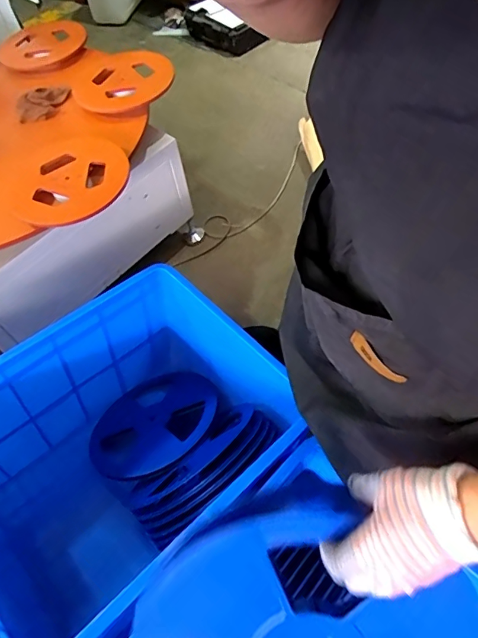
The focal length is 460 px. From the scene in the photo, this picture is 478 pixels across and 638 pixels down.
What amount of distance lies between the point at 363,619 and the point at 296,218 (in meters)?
1.280

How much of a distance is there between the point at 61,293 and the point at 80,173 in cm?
37.0

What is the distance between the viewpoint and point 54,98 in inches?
48.41

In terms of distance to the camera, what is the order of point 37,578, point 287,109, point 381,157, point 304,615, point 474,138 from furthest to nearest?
point 287,109 → point 37,578 → point 304,615 → point 381,157 → point 474,138

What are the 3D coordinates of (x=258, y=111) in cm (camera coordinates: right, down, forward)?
(8.5, -91.1, 195.8)

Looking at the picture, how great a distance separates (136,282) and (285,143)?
1106 millimetres

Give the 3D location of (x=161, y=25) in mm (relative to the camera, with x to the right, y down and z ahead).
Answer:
(-411, -1570, 2331)

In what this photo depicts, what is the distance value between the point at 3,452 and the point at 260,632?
2.651 ft

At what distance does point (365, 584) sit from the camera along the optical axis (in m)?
0.383

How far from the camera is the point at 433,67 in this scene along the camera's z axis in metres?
0.178

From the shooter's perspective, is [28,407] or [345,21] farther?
[28,407]

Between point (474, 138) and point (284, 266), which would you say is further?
point (284, 266)

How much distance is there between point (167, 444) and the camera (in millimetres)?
1048

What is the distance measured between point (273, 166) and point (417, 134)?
1.640 metres

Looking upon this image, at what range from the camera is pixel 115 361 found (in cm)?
114.1

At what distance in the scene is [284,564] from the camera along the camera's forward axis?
475 mm

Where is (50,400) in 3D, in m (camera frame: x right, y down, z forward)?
(-0.428, 0.180, 1.053)

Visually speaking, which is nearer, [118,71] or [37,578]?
[37,578]

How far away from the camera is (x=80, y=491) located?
111.9cm

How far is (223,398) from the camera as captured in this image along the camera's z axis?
1141mm

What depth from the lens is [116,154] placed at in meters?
1.045

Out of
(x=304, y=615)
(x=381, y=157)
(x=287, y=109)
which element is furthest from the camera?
(x=287, y=109)

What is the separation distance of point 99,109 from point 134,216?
29.4 cm
